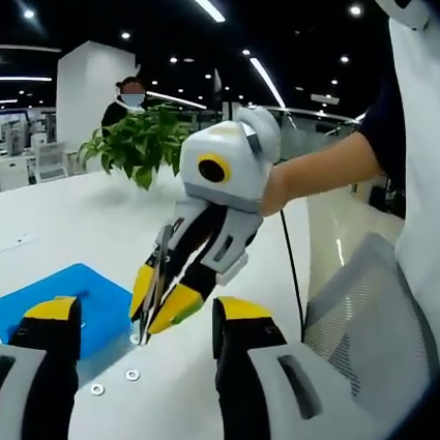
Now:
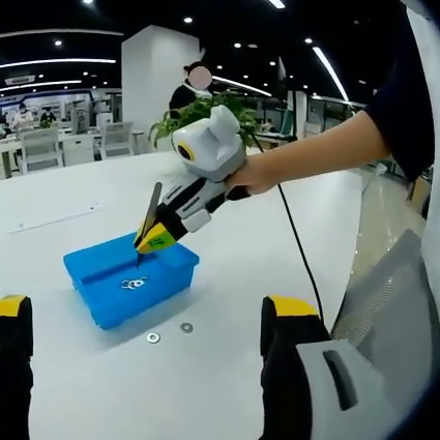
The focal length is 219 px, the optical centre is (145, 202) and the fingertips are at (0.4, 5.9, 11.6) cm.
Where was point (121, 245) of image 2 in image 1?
[53, 284]
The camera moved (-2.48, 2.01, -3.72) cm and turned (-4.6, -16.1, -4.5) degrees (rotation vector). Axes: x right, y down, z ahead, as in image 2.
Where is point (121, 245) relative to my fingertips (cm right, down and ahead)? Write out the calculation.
Same point in image 1: (53, 284)
Lens distortion: too large to triangulate
Depth ≈ 35.7 cm
Right of the camera ≈ -3.9 cm
Down from the camera ≈ 7.3 cm
From the fingertips = (right, down, depth) − fingertips = (-3.9, 7.3, 35.7) − (0.4, 5.9, 11.6) = (-4.3, 1.4, 24.1) cm
Between the fingers? no
